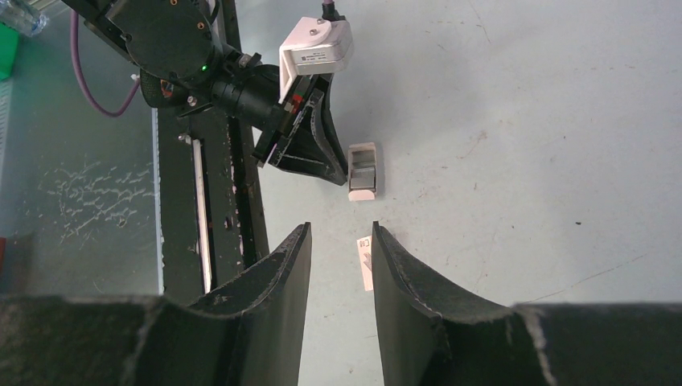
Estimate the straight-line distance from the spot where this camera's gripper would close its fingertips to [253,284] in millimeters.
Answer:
68

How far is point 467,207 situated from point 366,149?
0.419 feet

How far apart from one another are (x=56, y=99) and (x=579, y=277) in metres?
0.827

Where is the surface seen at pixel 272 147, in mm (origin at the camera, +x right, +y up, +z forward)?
(-67, 43, 326)

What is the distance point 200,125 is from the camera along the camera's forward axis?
494mm

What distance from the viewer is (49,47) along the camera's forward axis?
0.665 metres

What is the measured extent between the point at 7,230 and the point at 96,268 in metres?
0.227

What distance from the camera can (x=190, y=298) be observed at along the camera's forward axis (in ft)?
1.395

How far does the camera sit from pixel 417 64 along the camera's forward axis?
0.412 metres

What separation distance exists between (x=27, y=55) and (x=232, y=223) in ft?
2.050

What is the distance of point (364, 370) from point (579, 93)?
35.4 cm

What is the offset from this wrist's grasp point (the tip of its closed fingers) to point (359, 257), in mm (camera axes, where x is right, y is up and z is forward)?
(18, -53, 227)

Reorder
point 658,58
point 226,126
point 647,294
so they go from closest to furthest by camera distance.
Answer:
1. point 647,294
2. point 658,58
3. point 226,126

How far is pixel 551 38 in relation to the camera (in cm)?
37.0

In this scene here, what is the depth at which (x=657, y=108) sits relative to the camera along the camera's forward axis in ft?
1.061

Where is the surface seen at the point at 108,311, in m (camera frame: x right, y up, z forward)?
(-0.023, -0.012, 0.033)

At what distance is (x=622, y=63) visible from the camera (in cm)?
34.2

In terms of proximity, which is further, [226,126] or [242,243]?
[226,126]

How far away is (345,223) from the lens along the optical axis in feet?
1.284

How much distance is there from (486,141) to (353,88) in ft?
0.563

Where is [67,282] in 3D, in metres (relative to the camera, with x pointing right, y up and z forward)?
(-0.401, -0.130, 0.498)

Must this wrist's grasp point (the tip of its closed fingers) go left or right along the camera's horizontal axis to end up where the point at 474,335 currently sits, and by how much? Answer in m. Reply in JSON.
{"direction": "right", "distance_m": 0.018}

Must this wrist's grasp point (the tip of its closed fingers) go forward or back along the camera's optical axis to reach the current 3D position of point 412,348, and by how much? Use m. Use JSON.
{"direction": "back", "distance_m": 0.087}

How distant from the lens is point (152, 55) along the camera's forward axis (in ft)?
0.761

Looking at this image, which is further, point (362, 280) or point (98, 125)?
point (98, 125)

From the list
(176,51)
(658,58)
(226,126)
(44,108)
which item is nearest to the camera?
(176,51)

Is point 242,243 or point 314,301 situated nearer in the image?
point 314,301
